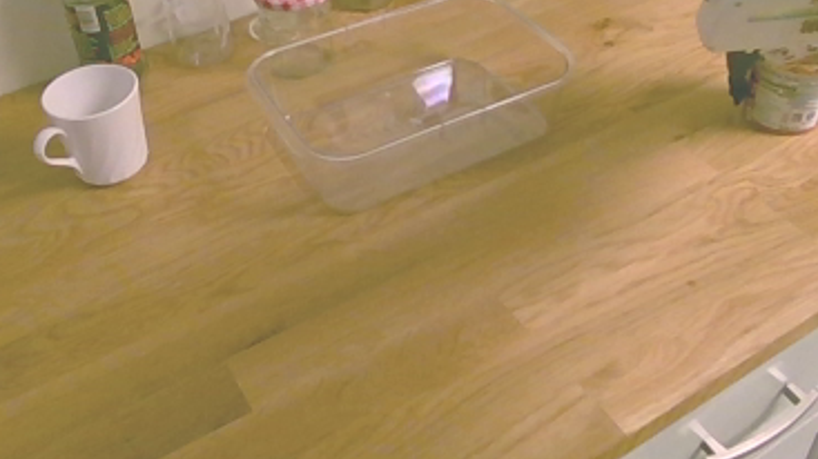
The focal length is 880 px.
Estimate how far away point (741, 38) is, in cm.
72.9
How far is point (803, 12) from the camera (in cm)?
70.6
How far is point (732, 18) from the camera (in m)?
0.708
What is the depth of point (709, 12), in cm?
71.6
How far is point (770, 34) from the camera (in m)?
0.724
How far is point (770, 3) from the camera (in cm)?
69.3
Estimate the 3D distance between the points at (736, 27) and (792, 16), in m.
0.042
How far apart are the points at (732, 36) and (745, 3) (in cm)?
4.2
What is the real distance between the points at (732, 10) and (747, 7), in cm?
1.2
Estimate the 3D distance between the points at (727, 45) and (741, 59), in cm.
3.7
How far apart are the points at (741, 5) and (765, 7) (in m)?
0.023
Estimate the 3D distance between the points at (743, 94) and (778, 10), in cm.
12.3
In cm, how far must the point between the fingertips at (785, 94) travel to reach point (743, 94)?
5.1
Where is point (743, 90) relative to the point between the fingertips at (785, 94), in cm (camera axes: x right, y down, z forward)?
-5.0, -0.4, -2.5
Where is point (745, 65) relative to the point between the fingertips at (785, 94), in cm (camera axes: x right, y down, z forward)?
-6.1, -2.4, -5.5
